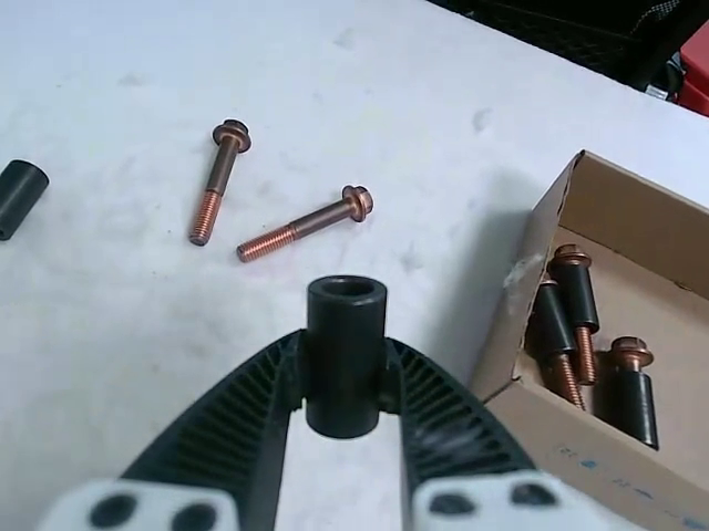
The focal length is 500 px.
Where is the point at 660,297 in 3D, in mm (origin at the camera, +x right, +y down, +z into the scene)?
(168, 18, 285)

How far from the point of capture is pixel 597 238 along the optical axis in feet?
0.96

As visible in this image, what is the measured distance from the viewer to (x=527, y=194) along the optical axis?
30.8cm

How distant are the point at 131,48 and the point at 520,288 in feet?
0.88

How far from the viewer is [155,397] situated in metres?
0.20

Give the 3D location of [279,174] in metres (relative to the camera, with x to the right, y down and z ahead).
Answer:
(-0.047, -0.051, 0.276)

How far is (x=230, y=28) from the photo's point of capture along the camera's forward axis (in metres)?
0.33

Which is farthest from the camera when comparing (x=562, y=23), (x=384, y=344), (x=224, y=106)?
(x=562, y=23)

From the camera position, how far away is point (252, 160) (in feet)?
0.91

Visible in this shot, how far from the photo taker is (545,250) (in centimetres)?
22.0

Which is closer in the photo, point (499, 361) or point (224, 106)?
point (499, 361)

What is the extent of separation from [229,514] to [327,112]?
271 millimetres

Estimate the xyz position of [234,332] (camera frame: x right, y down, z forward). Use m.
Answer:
(-0.058, 0.030, 0.221)

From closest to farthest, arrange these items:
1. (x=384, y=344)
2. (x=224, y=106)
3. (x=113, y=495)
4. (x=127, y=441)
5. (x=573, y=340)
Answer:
(x=113, y=495)
(x=384, y=344)
(x=127, y=441)
(x=573, y=340)
(x=224, y=106)

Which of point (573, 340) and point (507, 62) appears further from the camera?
point (507, 62)

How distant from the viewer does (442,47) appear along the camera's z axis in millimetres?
372

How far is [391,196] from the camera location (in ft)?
0.93

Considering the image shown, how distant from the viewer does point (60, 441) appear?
0.18 m

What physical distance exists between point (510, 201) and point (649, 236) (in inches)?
3.04

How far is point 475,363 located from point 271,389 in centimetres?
15.1

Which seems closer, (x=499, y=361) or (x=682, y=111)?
(x=499, y=361)

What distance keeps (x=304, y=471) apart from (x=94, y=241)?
5.54 inches

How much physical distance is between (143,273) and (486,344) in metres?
0.16
